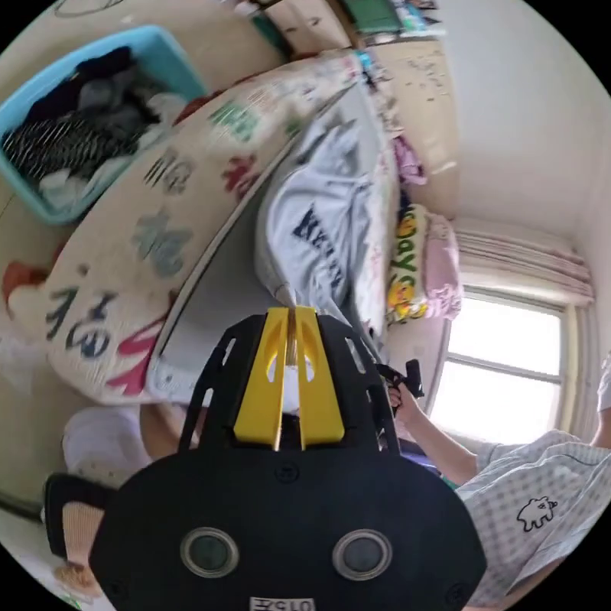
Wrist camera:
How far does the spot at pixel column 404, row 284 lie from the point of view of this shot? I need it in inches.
59.6
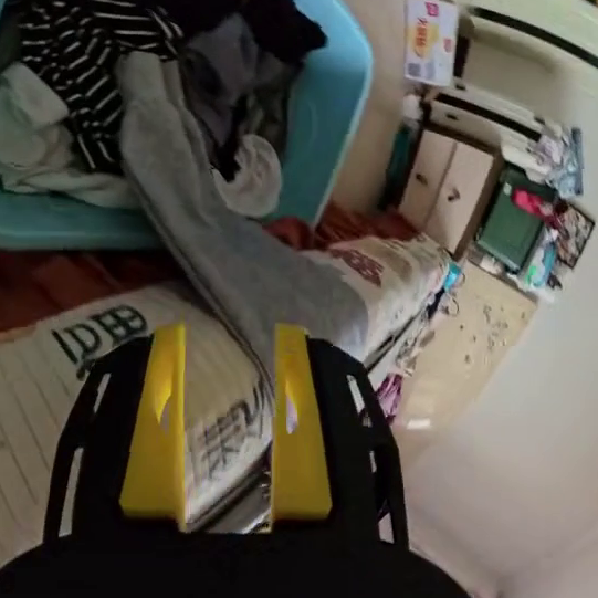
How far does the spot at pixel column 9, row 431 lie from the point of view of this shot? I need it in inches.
4.3
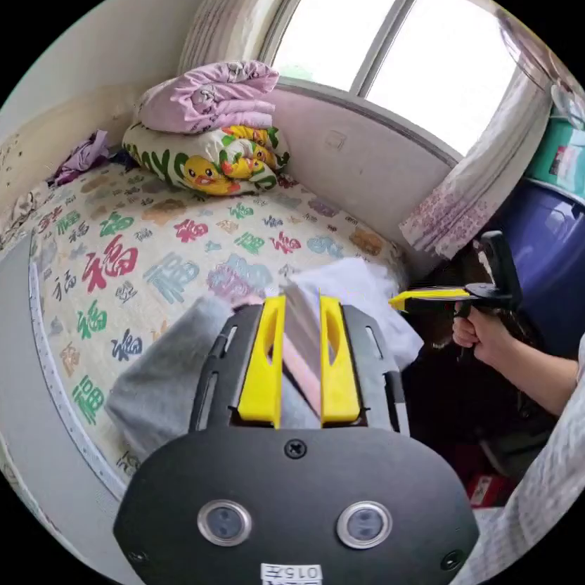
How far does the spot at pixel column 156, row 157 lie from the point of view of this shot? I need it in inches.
25.9
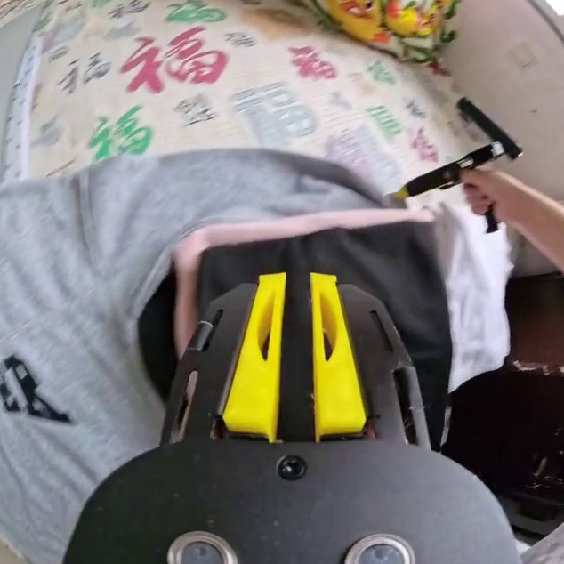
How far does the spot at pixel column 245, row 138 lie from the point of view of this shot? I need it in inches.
15.7
